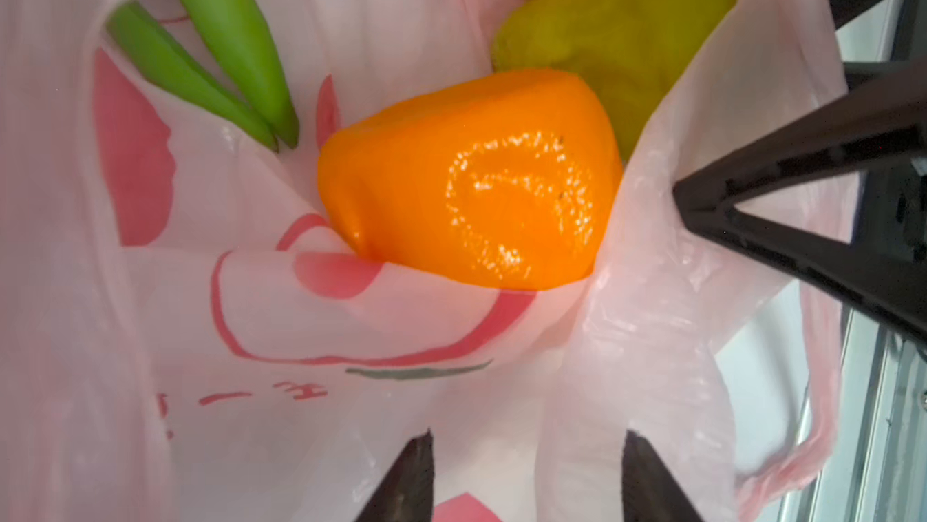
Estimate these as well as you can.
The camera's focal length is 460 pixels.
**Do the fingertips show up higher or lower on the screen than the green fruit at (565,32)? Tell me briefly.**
In the photo, the fingertips appear lower than the green fruit at (565,32).

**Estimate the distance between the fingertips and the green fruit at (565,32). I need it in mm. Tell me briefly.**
Around 116 millimetres to the green fruit at (565,32).

